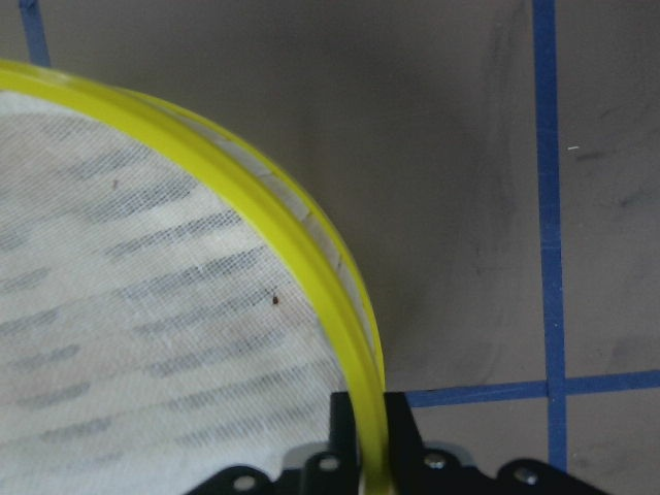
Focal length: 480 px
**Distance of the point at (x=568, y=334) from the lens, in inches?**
9.7 inches

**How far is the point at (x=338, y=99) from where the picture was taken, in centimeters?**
22.9 centimeters

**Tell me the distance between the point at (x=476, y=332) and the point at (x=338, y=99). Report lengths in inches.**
5.4 inches

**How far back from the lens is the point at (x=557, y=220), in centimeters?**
23.5 centimeters

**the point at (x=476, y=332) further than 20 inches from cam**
no

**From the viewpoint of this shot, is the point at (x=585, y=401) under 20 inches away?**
yes

